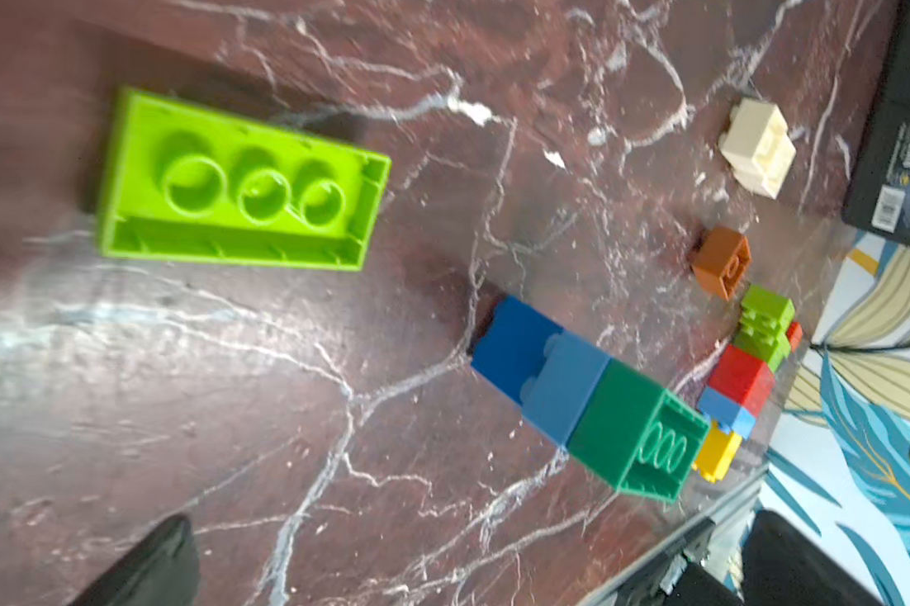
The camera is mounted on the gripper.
Q: After a horizontal mirror of the image, is the lime green brick at (232, 190) found to the left or right of the small cream brick at (755, 145)?
(A) right (B) left
A: (A)
Q: Within the frame, could more equal-width items be lined up side by side to the right of the lime green brick at (232, 190) than to its left?
(A) yes (B) no
A: (A)
Q: Would a depth camera at this viewpoint give the lime green brick at (232, 190) a greater depth reading than the small cream brick at (755, 145)?
(A) no (B) yes
A: (A)
Q: If the camera focused exactly on the lime green brick at (232, 190), would the small cream brick at (755, 145) be blurred because it lies in front of the focus or behind the focus?
(A) behind the focus (B) in front of the focus
A: (A)
